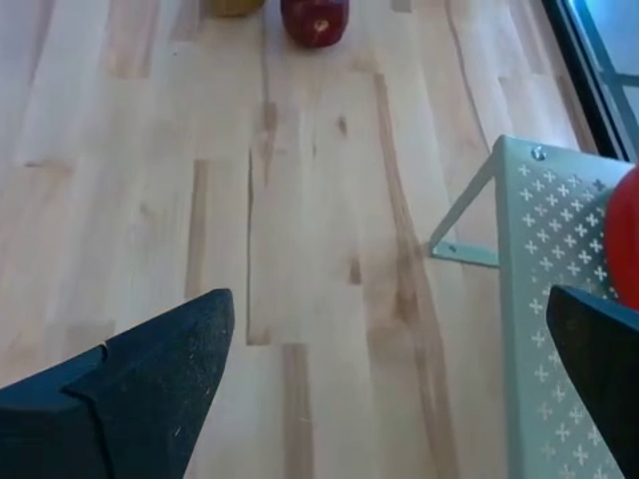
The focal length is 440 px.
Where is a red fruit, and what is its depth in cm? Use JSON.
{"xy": [312, 27], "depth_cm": 39.8}
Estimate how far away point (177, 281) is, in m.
0.311
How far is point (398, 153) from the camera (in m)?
0.399
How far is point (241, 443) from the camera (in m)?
0.277
